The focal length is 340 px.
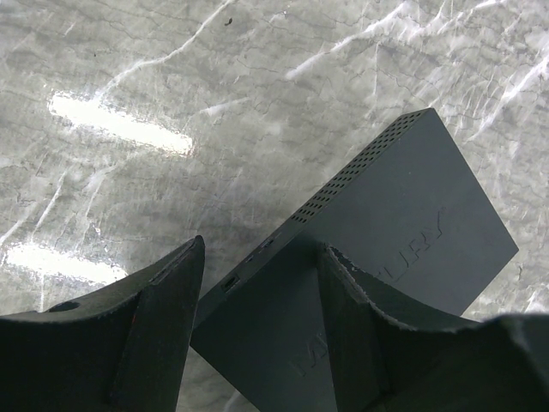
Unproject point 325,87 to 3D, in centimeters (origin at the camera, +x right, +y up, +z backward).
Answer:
(2.7, 6.3, -17.4)

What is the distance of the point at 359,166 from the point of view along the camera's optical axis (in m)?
0.164

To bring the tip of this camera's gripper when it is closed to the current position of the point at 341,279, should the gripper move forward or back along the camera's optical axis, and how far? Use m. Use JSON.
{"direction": "back", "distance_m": 0.049}

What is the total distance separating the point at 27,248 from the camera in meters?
0.142

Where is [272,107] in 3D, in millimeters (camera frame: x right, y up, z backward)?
(0, 50, -167)

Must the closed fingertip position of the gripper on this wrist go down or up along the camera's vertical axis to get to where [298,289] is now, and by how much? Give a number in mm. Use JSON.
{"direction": "down", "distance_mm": 19}

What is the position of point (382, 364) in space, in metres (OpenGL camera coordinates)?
(0.021, -0.029, -0.063)

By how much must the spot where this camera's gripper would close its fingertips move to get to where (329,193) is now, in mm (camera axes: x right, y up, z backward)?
(33, 25, -14)

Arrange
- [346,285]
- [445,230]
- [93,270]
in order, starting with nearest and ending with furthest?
1. [346,285]
2. [93,270]
3. [445,230]

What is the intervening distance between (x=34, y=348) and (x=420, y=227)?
0.162 metres

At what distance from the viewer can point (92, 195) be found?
14.7 centimetres

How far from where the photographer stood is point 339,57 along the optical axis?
175 mm

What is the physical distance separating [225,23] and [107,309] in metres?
0.139

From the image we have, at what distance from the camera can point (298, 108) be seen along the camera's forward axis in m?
0.171

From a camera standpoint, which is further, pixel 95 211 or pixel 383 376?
pixel 95 211

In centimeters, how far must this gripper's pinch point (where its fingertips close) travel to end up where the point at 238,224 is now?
2.3

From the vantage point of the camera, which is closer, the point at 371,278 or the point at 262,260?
the point at 371,278

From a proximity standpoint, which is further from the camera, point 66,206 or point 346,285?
point 66,206

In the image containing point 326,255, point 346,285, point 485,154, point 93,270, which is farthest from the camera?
point 485,154

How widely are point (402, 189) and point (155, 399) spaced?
134mm

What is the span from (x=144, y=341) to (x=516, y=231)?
0.238 meters

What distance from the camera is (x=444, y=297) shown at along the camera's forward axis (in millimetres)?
176

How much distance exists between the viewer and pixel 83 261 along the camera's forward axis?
0.488ft

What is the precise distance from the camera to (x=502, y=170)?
0.212 metres

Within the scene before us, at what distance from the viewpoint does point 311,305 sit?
15.4cm

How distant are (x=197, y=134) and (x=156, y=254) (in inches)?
2.35

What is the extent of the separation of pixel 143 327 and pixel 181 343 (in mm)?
38
